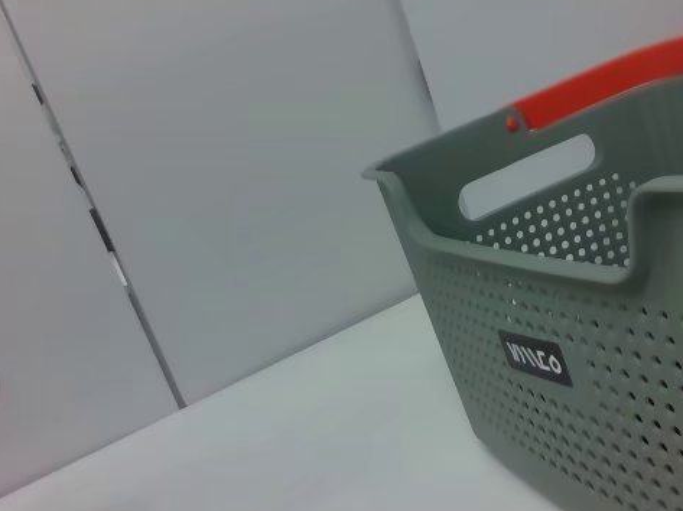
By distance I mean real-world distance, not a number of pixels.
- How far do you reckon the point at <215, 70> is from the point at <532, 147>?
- 38.0 centimetres
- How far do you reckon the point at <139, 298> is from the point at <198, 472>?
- 21.9 centimetres
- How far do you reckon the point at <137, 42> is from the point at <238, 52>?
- 9.7 centimetres
